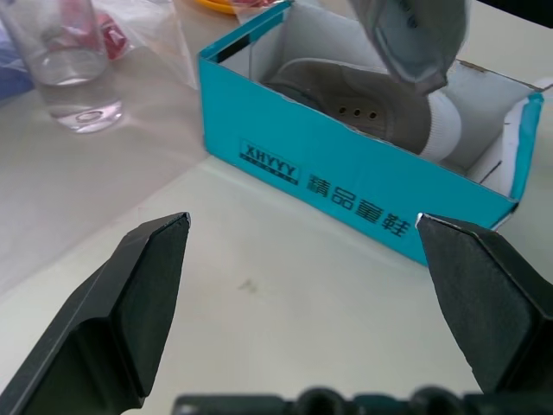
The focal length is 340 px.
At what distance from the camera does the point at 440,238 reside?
90mm

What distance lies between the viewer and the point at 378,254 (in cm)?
23.9

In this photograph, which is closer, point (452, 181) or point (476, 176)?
point (452, 181)

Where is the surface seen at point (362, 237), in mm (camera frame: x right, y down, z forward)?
(63, 21, 248)

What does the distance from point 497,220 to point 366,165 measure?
7.8cm

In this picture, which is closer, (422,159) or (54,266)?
(422,159)

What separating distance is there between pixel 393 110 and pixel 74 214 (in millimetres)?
250

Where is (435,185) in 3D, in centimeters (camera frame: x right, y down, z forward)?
(9.0, -1.3, 19.1)

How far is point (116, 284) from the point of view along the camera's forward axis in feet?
0.210

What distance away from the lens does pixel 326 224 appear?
25.3cm

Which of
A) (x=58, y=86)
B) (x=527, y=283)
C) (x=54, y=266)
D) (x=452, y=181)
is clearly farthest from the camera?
(x=58, y=86)

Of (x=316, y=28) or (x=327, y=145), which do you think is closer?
(x=327, y=145)

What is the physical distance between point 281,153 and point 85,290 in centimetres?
19.1

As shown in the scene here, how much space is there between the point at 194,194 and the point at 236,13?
10.63 inches

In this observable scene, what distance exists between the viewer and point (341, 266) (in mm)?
231

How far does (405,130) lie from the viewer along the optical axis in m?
0.250

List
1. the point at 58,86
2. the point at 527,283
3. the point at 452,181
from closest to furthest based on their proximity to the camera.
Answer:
the point at 527,283
the point at 452,181
the point at 58,86

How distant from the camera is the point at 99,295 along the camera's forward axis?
62mm

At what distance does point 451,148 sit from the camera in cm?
24.8

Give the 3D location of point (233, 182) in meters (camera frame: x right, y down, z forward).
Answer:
(-0.034, -0.020, 0.274)

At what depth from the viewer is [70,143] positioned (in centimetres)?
29.6

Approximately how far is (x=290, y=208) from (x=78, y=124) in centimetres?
20.2

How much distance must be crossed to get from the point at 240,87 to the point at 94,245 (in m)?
0.149
